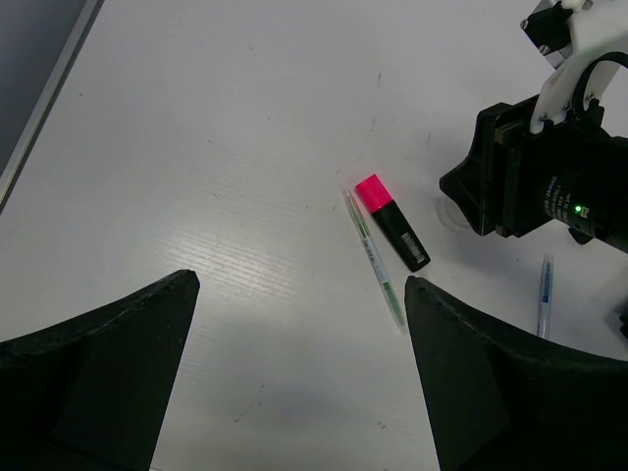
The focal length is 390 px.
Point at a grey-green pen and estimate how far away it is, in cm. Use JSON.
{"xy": [354, 210], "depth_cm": 38.7}
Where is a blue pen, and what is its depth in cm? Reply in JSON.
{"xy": [548, 260], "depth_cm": 41.3}
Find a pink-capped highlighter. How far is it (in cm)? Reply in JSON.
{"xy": [378, 201], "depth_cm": 37.8}
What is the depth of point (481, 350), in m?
0.081
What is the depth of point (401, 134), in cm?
41.1
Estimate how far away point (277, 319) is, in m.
0.360
